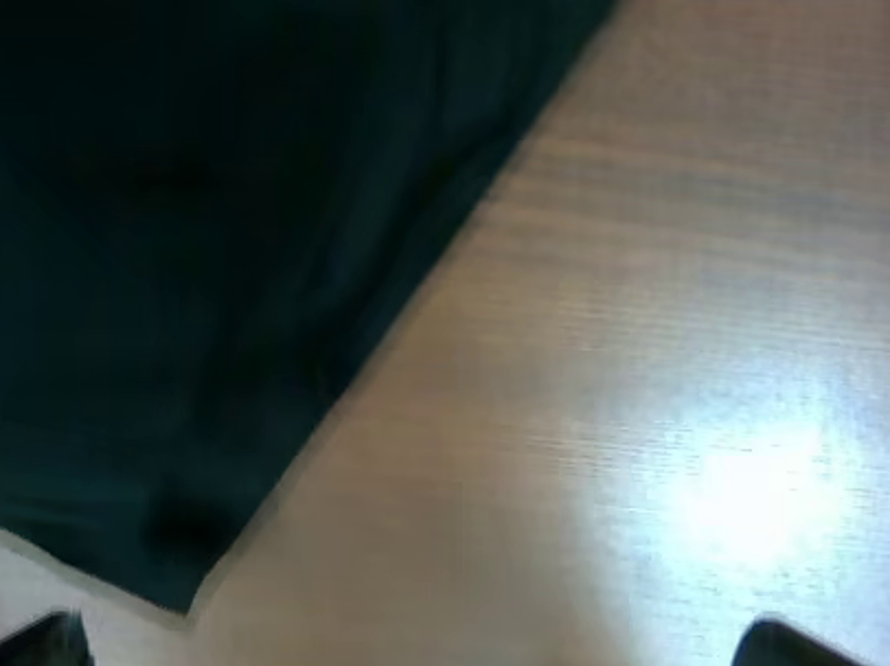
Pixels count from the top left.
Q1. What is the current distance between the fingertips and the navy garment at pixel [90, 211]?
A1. about 18.5 centimeters

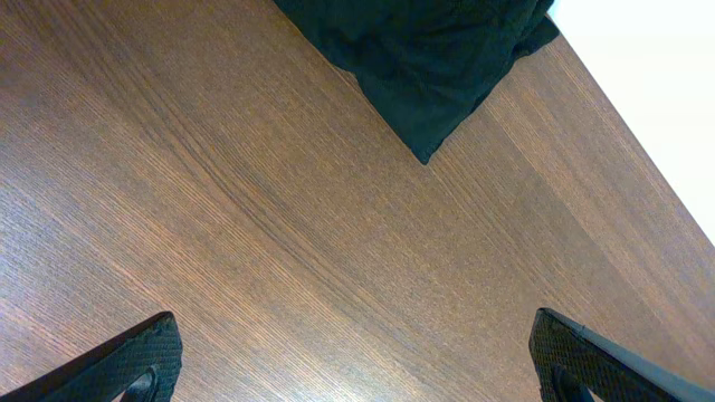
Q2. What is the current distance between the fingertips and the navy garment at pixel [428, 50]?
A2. about 31.7 centimeters

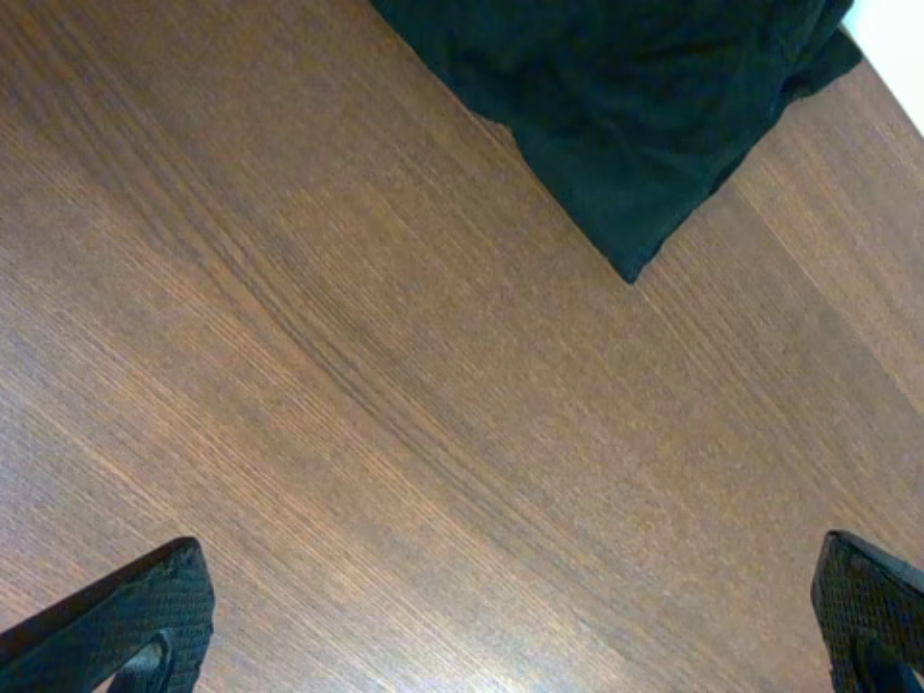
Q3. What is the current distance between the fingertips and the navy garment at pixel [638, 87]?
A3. about 31.7 centimeters

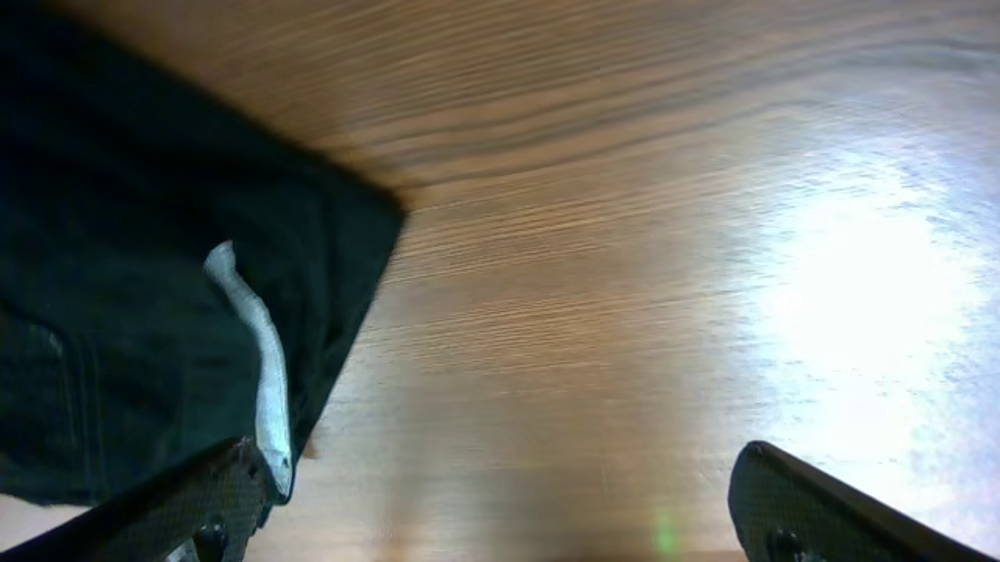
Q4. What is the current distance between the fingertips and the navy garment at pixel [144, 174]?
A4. about 21.6 centimeters

